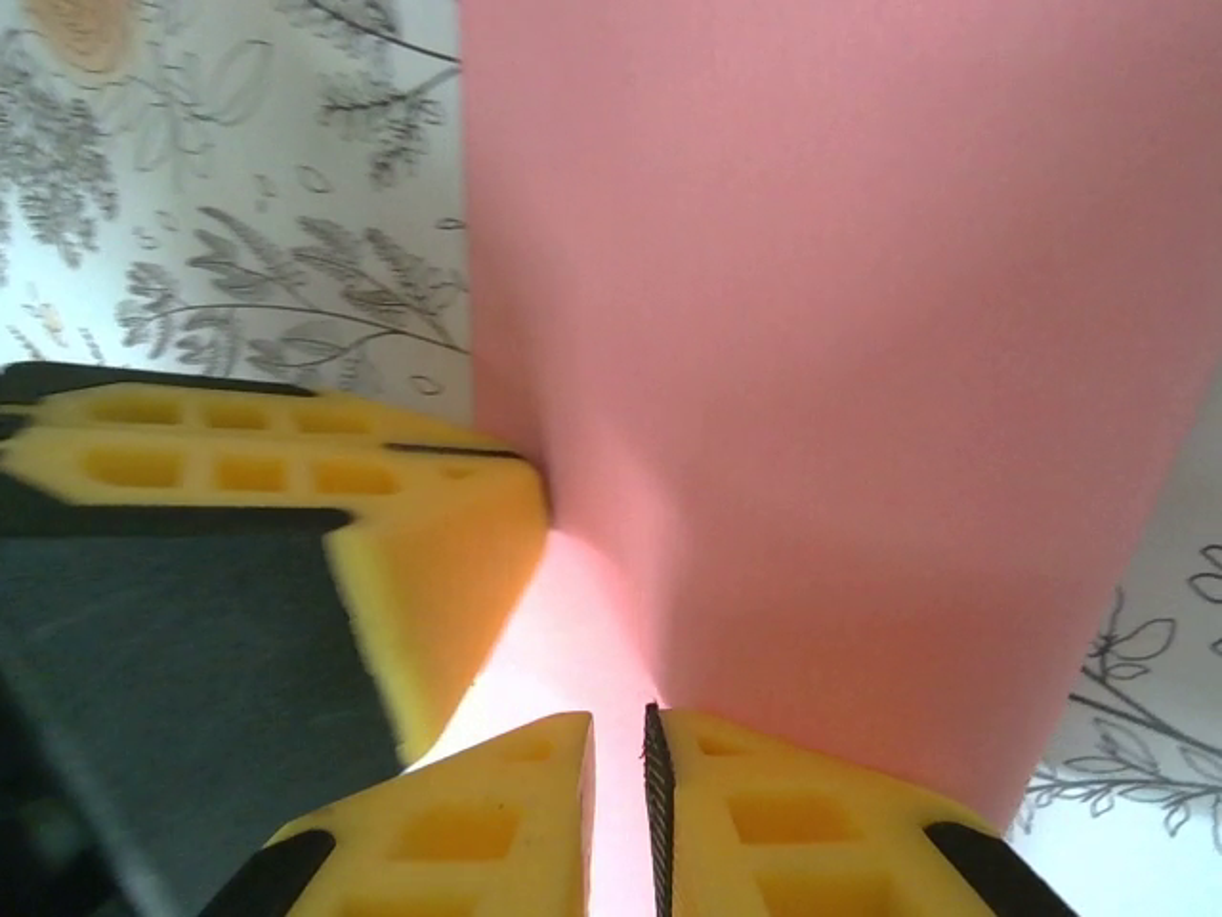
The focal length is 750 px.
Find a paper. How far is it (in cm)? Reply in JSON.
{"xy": [821, 325], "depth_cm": 8.1}
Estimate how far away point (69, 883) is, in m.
0.085
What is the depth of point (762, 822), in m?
0.071
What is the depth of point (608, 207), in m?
0.091
